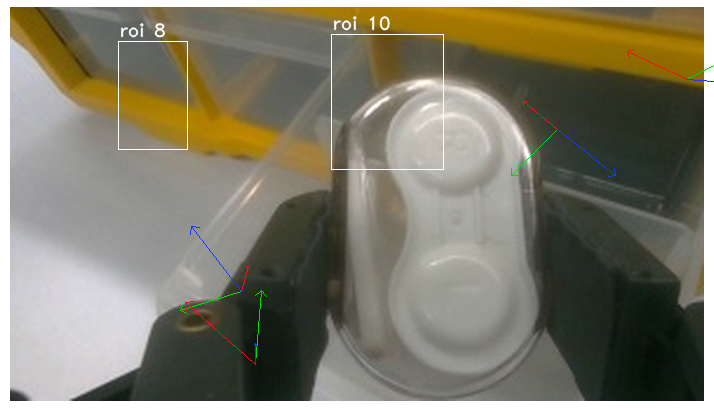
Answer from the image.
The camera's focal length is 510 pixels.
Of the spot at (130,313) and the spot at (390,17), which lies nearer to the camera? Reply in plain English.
the spot at (390,17)
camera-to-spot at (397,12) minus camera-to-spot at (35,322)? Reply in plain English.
Roughly -9.8 cm.
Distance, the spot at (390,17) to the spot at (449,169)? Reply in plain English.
Around 10.6 cm, point to point.
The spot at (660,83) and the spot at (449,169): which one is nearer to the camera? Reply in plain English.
I'd say the spot at (449,169).
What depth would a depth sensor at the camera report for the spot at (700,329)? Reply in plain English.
It's 6.2 cm away.
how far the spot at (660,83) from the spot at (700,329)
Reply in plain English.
My estimate is 11.7 cm.
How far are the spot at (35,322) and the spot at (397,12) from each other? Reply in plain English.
roughly 23.4 cm
